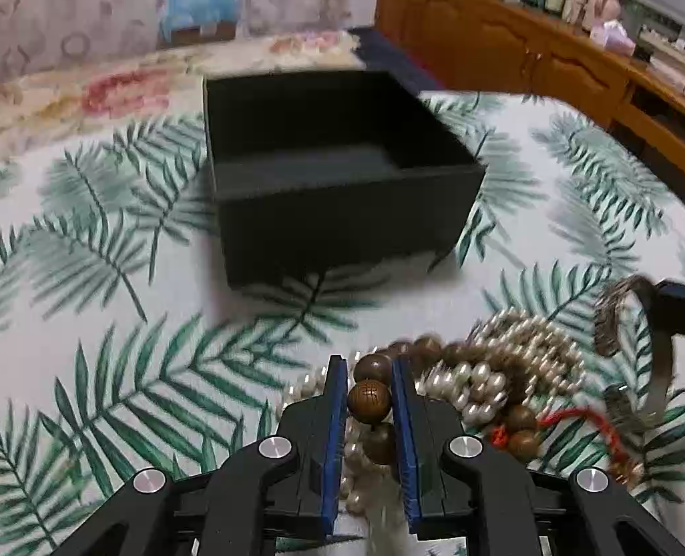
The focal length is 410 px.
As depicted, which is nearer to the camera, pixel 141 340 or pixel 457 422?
pixel 457 422

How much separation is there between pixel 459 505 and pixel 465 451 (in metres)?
0.012

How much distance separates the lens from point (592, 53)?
1.013 metres

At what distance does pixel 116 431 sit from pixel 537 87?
1575 millimetres

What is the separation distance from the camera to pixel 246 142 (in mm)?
258

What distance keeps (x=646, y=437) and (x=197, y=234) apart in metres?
0.263

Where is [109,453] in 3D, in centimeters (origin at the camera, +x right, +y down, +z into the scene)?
(-9.4, 7.0, 13.5)

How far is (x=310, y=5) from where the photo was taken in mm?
1773

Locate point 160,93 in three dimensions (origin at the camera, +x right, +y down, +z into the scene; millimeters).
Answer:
(-484, -476, 923)

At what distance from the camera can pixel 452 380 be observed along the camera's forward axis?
0.155 meters

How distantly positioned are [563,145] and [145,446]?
0.401m

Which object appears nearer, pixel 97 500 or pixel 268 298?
pixel 97 500

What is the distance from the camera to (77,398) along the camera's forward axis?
14.7 centimetres

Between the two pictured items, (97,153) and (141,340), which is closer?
(141,340)

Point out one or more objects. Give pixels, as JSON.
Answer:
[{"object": "wooden bead strand", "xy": [368, 397]}]

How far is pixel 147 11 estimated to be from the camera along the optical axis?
1.473 m

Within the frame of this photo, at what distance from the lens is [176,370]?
16.4 cm

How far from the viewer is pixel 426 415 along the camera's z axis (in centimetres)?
9.0
